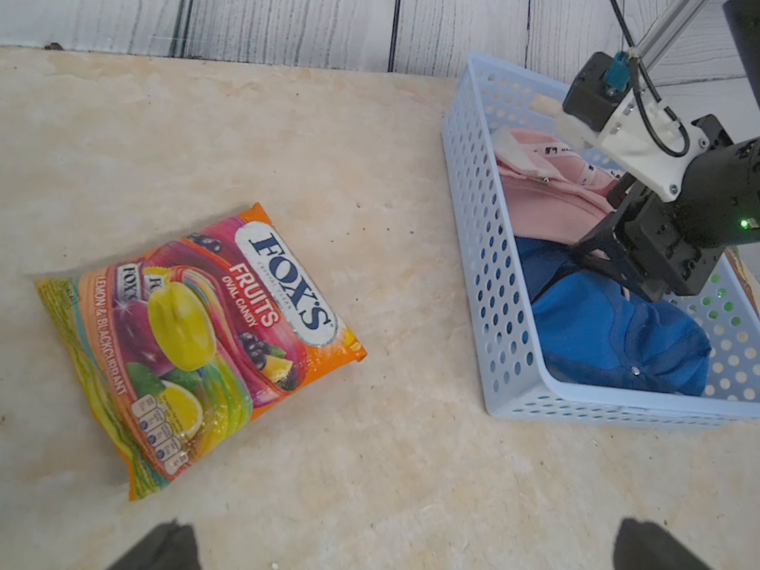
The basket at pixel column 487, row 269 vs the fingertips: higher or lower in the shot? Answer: higher
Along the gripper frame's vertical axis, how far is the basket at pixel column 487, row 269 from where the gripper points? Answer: down by 0.068 m
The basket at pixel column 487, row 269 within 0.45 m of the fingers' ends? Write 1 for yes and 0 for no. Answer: 1
